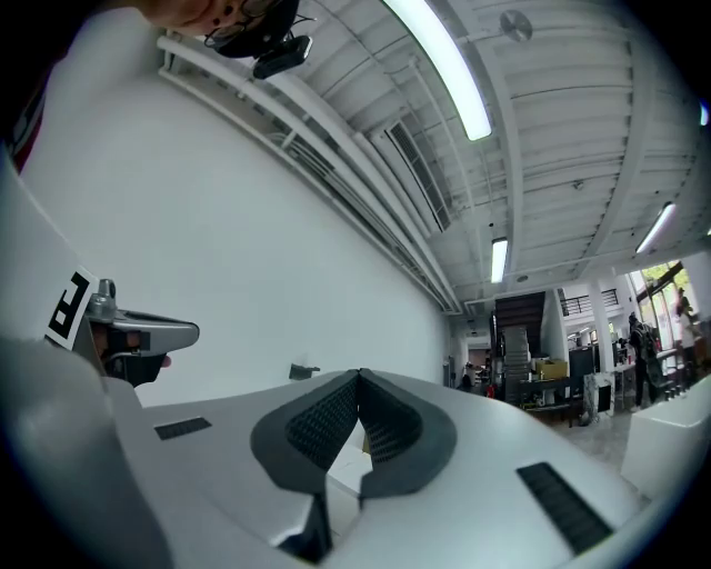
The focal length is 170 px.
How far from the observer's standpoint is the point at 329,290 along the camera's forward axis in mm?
1306

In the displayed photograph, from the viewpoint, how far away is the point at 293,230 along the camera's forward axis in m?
1.116

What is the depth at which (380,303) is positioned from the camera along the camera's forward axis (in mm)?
1851

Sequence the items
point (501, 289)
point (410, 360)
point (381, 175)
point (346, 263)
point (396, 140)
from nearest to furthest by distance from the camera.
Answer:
point (396, 140), point (381, 175), point (346, 263), point (410, 360), point (501, 289)

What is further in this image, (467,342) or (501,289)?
(467,342)

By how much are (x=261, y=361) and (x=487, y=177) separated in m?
2.355

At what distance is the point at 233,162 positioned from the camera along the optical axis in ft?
2.570

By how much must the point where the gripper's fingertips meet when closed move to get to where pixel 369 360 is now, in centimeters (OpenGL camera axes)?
(10.8, -67.8, -144.6)

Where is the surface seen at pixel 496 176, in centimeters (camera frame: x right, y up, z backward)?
(132.5, 106.1, -117.7)

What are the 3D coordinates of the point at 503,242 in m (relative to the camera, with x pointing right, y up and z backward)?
(1.652, 0.490, -1.533)

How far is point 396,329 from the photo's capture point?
2034 millimetres

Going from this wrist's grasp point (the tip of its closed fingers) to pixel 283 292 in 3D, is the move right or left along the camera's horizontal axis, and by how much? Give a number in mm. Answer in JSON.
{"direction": "left", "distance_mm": 467}

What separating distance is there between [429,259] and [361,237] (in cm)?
89.7

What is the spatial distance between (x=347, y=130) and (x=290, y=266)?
3.646 feet

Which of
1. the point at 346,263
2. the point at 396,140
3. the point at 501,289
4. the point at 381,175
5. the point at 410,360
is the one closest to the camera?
the point at 396,140

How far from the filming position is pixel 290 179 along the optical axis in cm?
112.5

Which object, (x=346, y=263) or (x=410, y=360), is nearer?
(x=346, y=263)

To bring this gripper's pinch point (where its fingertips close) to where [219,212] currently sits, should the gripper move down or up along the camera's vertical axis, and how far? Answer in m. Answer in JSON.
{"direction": "up", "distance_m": 0.459}

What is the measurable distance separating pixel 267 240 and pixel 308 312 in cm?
54.8

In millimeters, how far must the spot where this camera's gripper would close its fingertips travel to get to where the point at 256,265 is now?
994

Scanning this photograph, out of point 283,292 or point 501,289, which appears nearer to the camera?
point 283,292

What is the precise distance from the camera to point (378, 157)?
42.35 inches

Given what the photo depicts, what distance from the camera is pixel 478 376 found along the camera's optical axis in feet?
11.892

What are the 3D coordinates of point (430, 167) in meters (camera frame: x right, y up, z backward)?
(0.658, 1.092, -1.289)

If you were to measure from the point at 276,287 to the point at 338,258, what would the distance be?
62.1cm

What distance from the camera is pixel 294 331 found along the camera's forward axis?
3.357 feet

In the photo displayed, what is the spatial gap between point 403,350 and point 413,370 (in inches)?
18.77
